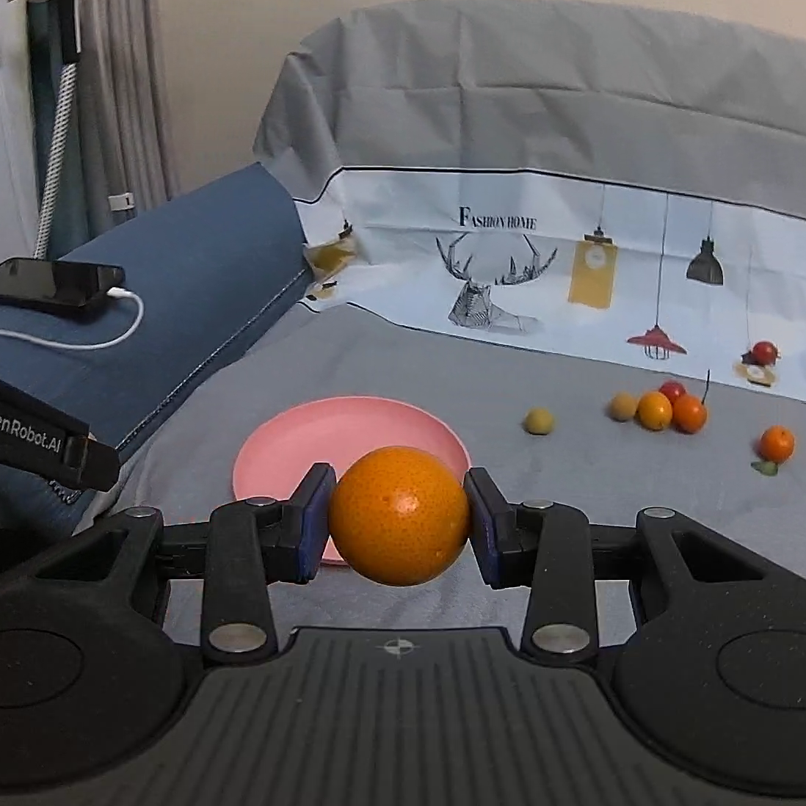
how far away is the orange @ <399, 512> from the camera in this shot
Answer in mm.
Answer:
117 millimeters
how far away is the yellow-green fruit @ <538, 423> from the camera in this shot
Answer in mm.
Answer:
526 millimeters
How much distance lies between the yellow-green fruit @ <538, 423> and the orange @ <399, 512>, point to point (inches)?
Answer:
17.0 inches
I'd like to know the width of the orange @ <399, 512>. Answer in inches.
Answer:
1.3 inches
